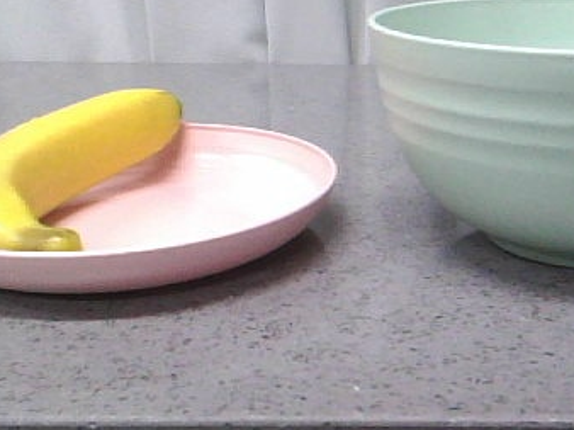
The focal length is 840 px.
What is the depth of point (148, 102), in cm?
43.7
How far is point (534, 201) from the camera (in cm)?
30.5
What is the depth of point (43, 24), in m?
0.831
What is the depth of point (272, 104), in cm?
85.5
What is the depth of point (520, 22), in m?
0.445
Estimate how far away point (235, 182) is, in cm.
45.5
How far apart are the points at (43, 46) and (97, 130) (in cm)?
50.2
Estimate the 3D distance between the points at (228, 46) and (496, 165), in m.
0.595
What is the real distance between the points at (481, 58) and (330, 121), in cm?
58.4
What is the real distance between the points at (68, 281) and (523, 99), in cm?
17.3
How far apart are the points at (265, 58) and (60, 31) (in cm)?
20.7
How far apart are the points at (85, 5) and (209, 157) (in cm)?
46.5
